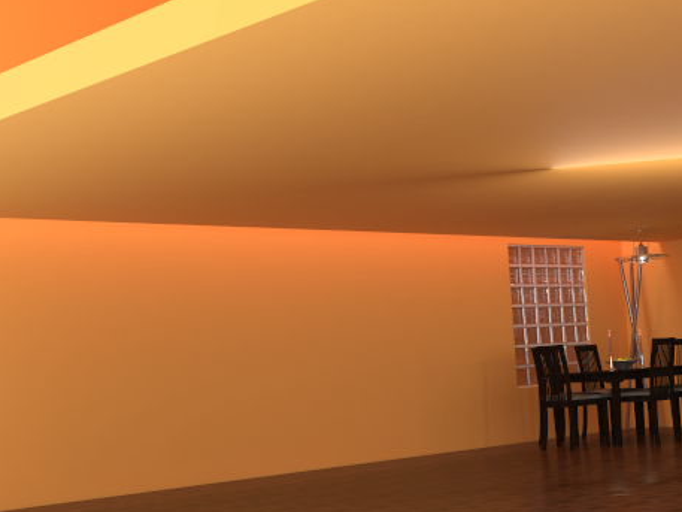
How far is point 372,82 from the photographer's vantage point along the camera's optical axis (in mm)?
4814

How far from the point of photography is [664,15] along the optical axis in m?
4.13

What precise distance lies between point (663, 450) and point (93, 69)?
593 cm

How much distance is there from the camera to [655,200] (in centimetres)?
895

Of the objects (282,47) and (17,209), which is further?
(17,209)

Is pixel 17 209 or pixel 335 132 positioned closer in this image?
pixel 335 132

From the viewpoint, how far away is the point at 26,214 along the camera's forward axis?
763 cm

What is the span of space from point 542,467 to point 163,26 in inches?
195

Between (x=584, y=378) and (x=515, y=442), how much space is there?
1.30 meters

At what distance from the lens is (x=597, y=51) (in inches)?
179

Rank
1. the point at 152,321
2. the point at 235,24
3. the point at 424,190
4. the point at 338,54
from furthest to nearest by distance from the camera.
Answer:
the point at 152,321 > the point at 424,190 > the point at 338,54 > the point at 235,24

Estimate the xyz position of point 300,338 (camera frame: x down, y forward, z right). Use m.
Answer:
(0.60, 9.71, -0.30)

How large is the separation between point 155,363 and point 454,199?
90.4 inches

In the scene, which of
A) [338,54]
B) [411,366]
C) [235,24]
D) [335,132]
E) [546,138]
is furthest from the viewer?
[411,366]

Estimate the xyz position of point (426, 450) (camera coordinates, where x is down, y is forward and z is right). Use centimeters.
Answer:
(155, 1046, 68)

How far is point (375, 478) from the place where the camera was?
333 inches

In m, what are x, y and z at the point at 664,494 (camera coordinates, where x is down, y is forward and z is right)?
(1.14, 6.23, 1.55)

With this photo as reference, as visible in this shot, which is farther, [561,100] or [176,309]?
[176,309]

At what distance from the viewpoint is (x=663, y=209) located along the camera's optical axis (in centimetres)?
953

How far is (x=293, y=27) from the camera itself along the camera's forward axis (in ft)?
13.1

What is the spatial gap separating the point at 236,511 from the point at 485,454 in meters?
3.55

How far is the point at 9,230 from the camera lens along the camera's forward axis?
27.0 ft

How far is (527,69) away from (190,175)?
236cm
